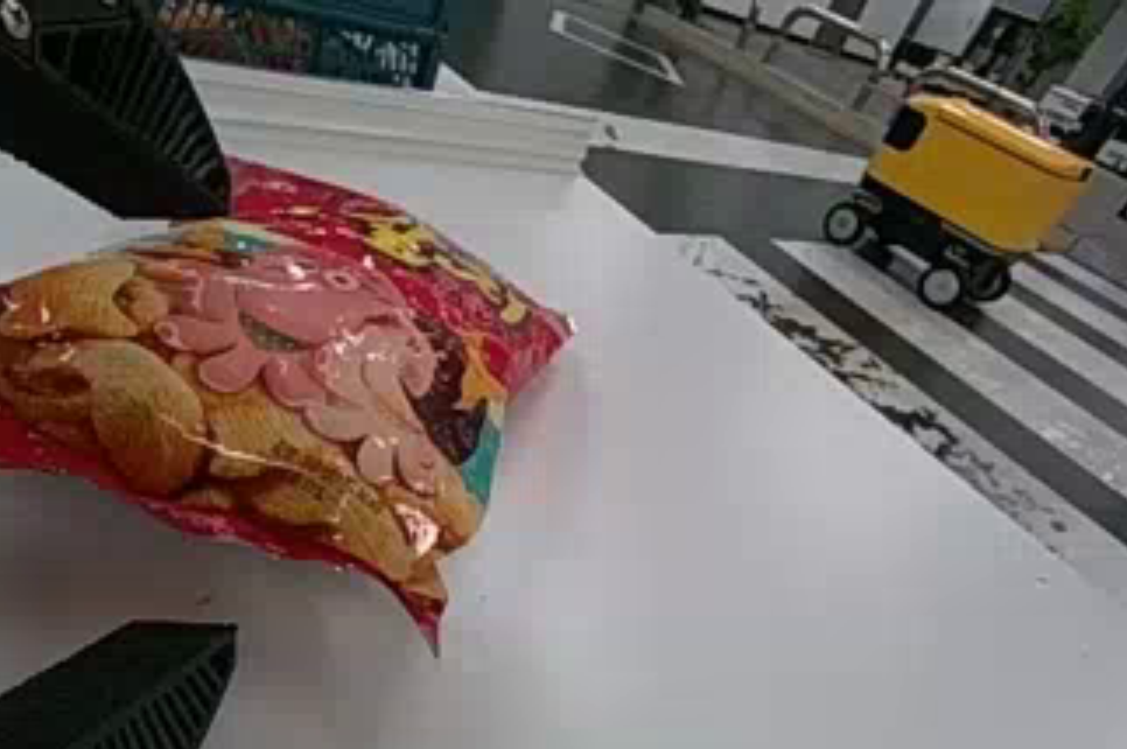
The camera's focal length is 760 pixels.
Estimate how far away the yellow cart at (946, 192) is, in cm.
315.1
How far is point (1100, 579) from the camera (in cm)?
191.2
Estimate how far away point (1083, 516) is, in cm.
214.5
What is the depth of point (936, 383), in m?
2.585
